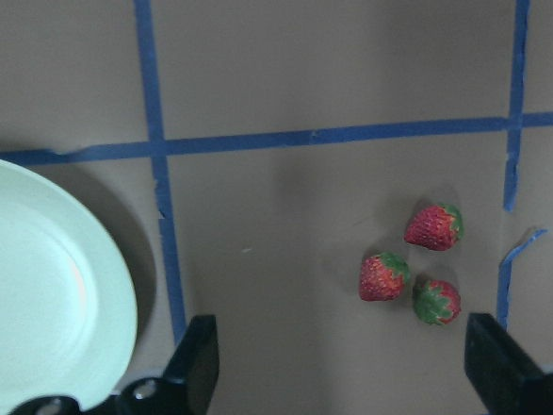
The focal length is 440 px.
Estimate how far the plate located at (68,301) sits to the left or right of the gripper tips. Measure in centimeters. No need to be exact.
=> left: 17 cm
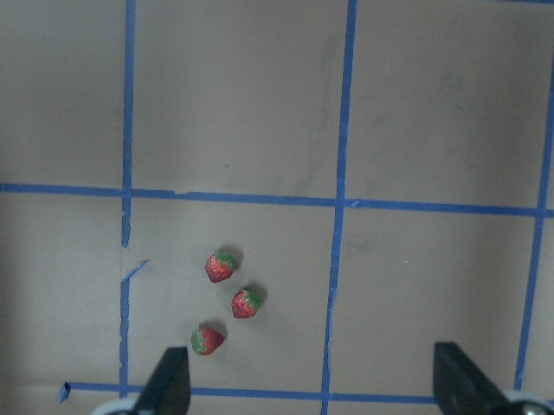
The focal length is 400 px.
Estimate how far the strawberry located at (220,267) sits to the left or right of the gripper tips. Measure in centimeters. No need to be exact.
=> left: 8 cm
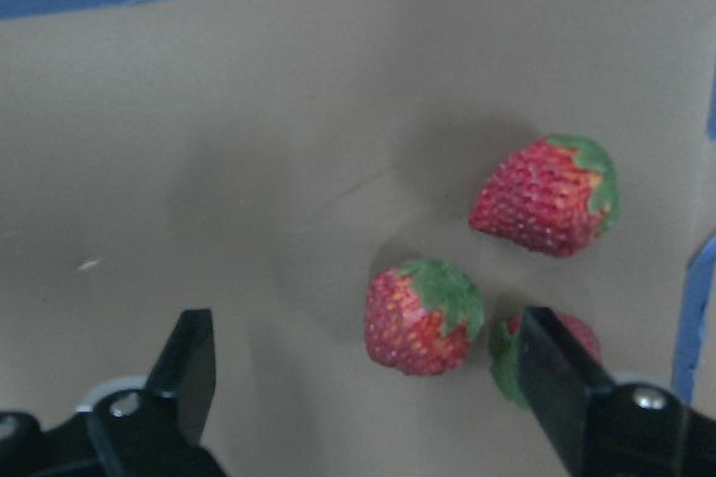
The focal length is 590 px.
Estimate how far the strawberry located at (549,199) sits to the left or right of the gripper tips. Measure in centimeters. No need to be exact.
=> right: 4 cm
